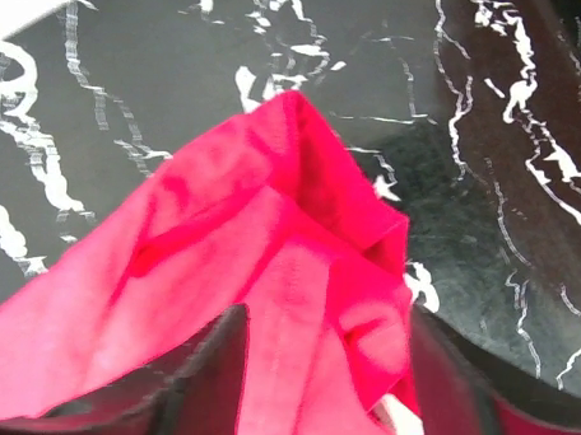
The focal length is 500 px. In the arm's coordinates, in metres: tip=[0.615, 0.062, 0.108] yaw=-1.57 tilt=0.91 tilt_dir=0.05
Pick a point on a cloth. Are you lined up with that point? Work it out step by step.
Cloth: at (263, 218)
Going straight down, the gripper lands at: (334, 305)
Offset right in the image: about -0.030 m
Offset up in the image: about 0.036 m
Image right, in the arm's axes = (cos(yaw), sin(yaw)) = (cos(-1.57), sin(-1.57)) = (0.001, -1.000)
Image up, in the arm's axes = (-sin(yaw), cos(yaw)) = (1.000, 0.001)
Move = offset right * image right + offset up * image up = -0.030 * (0.001, -1.000) + 0.036 * (1.000, 0.001) = (0.036, 0.030) m
Goal = tip + move = (0.615, 0.062) + (0.036, 0.030) = (0.651, 0.092) m
Distance to move = sqrt(0.036^2 + 0.030^2) = 0.047 m
Lined up (within 0.02 m)? 0.047 >= 0.02, so no
